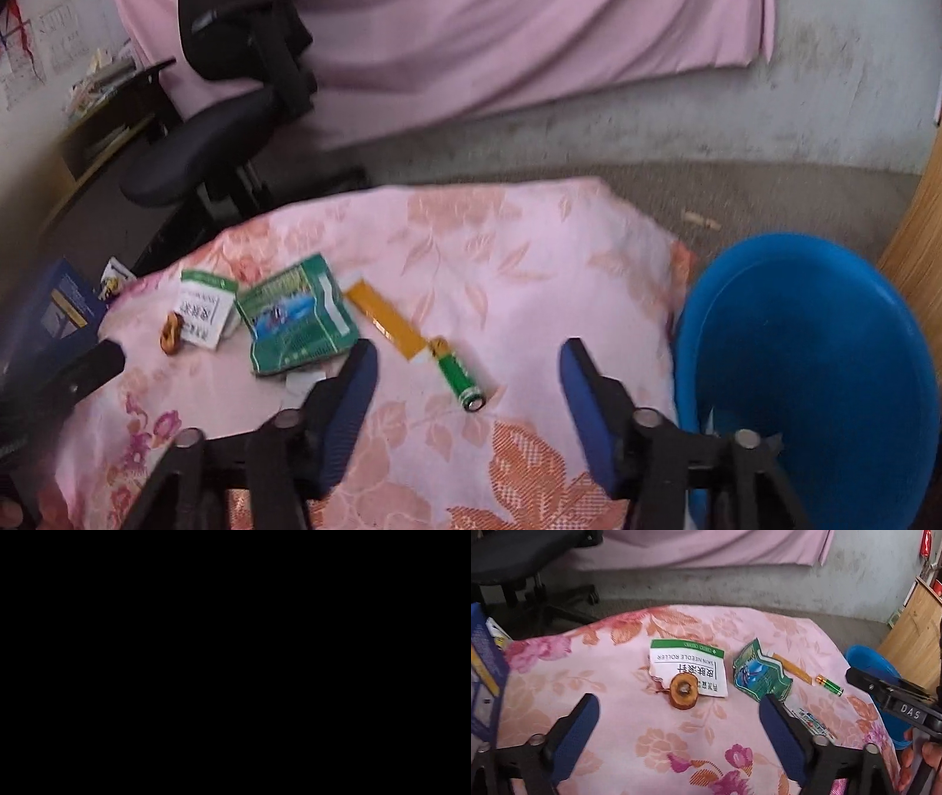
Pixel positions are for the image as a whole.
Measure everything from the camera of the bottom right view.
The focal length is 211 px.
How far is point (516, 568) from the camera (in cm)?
32.6
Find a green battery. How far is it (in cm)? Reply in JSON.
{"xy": [830, 684], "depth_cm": 20.8}
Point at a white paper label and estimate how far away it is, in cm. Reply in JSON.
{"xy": [693, 664], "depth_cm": 18.4}
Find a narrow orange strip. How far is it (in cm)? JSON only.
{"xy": [793, 669], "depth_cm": 23.0}
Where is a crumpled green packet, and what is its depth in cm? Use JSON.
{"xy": [762, 676], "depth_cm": 21.0}
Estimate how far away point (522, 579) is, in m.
0.35
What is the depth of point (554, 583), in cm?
97.1
